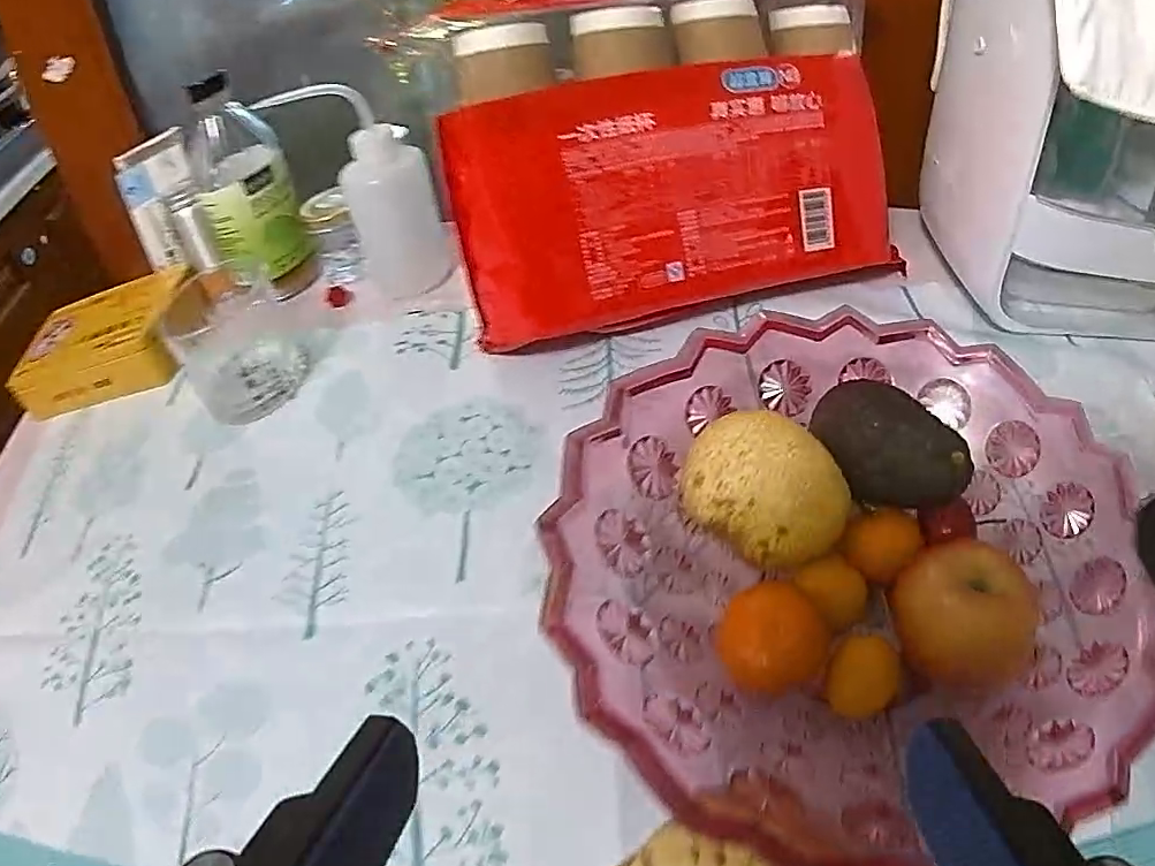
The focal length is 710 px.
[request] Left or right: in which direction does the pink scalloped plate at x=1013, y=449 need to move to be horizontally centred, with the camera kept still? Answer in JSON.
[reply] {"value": "left"}
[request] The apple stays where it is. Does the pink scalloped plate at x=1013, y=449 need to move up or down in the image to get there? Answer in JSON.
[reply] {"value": "down"}
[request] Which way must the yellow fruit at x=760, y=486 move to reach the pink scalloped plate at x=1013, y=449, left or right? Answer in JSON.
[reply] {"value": "right"}
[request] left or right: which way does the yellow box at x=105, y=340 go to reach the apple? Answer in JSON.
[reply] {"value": "right"}
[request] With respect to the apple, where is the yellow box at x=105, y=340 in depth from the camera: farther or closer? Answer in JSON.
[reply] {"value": "farther"}
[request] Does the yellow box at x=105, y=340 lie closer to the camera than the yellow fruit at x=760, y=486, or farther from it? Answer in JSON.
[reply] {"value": "farther"}
